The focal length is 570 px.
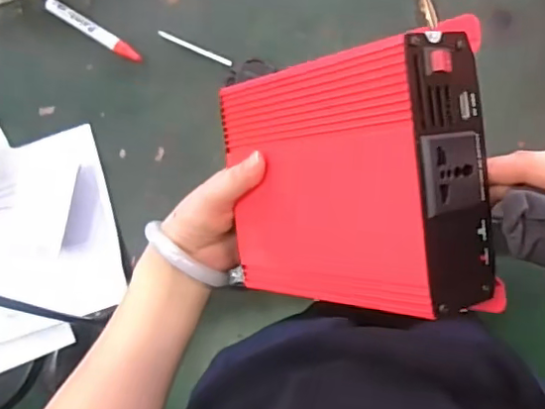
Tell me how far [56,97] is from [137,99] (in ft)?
0.318

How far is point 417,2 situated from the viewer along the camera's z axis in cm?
61.9

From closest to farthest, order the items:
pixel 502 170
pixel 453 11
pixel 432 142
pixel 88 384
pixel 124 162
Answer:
pixel 432 142 < pixel 502 170 < pixel 88 384 < pixel 453 11 < pixel 124 162

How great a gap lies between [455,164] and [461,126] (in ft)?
0.073

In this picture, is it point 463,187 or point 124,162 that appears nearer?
point 463,187

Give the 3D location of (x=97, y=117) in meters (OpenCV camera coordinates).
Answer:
(-0.202, -0.102, 0.691)

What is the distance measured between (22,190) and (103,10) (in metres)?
0.230

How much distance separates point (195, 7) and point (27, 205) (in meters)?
0.291

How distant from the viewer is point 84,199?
667mm

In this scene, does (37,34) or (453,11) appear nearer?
(453,11)

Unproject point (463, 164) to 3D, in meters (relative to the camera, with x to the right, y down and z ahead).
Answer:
(0.099, -0.021, 0.289)

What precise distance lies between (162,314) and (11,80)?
42.7 centimetres

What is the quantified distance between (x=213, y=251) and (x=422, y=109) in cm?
21.1

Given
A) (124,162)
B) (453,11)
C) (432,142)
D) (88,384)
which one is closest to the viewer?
(432,142)

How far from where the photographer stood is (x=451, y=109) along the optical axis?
0.290 meters

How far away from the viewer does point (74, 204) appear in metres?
0.657

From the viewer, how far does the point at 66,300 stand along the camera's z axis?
2.147 feet

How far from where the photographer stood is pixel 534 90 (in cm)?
62.0

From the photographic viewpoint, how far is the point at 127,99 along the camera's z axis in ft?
2.246

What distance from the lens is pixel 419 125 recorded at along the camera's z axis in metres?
0.276

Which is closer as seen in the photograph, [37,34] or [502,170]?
[502,170]

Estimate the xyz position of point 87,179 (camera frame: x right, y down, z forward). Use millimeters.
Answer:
(-206, -29, 670)

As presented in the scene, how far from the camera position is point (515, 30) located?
2.014 feet
